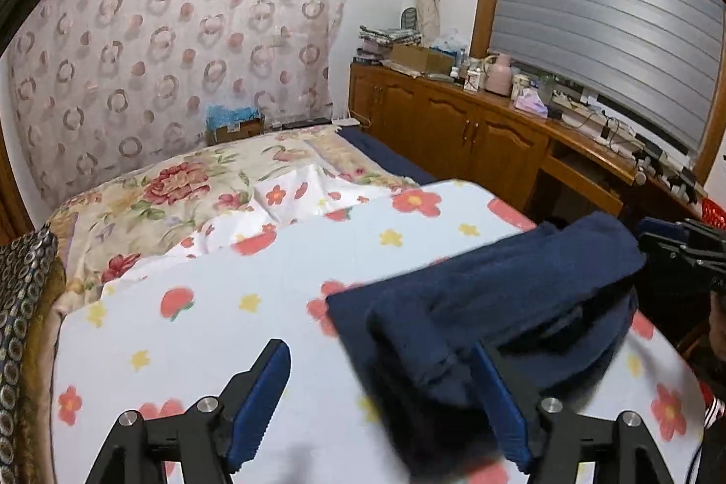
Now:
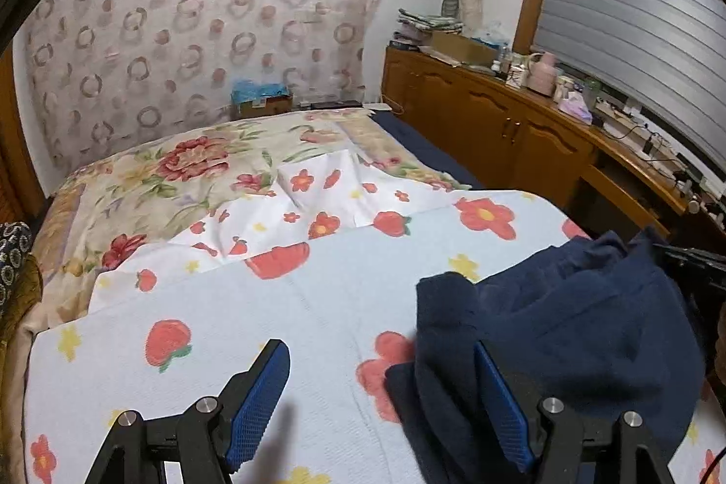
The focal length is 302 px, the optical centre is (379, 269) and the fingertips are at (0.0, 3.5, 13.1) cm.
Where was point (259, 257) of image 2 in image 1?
[238, 244]
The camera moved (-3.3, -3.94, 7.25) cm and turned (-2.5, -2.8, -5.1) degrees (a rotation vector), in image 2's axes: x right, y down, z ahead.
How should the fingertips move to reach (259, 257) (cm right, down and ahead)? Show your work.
Match in image 1: (238, 244)
Lens distortion: too large to triangulate
Estimated depth ≈ 19.4 cm
Right of the camera ≈ -8.2 cm
Down from the camera ≈ -0.8 cm
Offset = (right, down, depth) - fingertips = (-8.2, -0.8, 19.4) - (0.0, 3.5, 13.1) = (-8.2, -4.3, 6.3) cm
Would closing now pinch that exact spot? no
